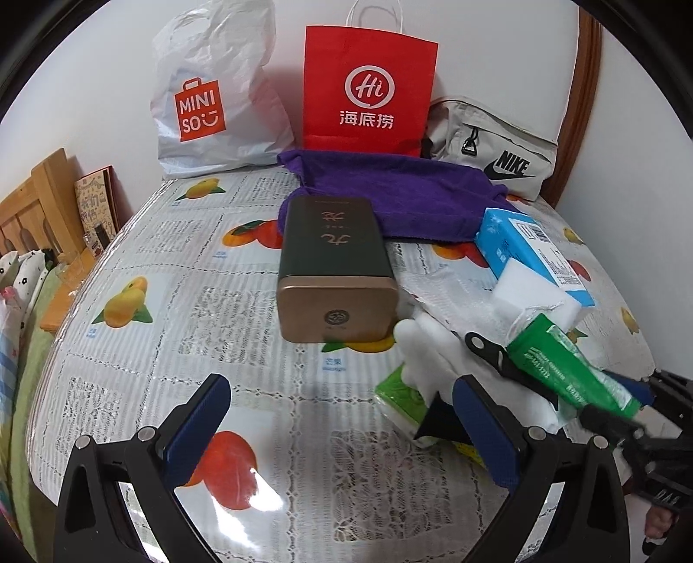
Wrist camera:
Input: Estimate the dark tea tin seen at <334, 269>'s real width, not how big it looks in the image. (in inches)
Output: 3.0 in
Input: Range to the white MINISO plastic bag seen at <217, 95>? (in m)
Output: 0.271 m
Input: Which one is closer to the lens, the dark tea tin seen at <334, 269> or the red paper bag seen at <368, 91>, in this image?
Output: the dark tea tin
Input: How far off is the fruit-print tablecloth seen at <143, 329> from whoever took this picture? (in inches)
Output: 7.4 in
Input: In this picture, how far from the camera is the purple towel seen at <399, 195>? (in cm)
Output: 37.2 cm
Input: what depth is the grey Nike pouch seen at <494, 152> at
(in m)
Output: 0.408 m
